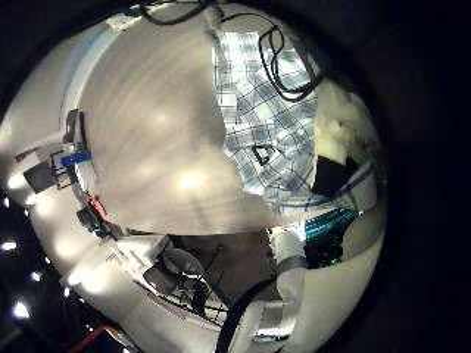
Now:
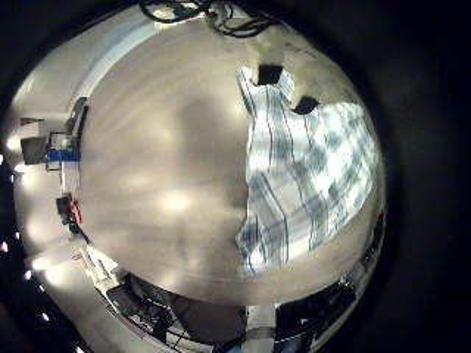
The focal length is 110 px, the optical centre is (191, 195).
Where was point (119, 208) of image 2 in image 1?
[138, 172]
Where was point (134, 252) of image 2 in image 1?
[158, 206]
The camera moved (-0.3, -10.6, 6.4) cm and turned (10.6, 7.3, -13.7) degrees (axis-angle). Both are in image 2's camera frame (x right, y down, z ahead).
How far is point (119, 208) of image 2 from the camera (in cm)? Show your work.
In image 1: (138, 172)
Lens distortion: too large to triangulate
Estimated depth: about 29.9 cm
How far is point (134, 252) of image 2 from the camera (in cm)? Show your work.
In image 1: (158, 206)
Lens distortion: too large to triangulate
Estimated depth: about 30.6 cm
